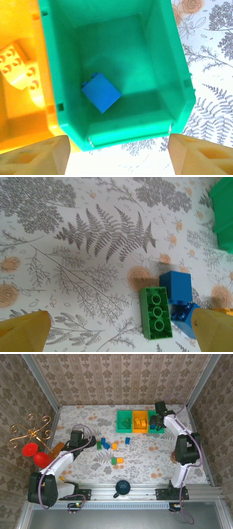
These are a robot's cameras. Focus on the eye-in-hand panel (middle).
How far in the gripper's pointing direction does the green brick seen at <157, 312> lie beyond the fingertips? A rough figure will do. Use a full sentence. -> In the gripper's forward direction, the gap from the tips to the green brick seen at <157, 312> measures 0.07 m.
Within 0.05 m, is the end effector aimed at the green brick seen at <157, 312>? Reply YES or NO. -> NO.
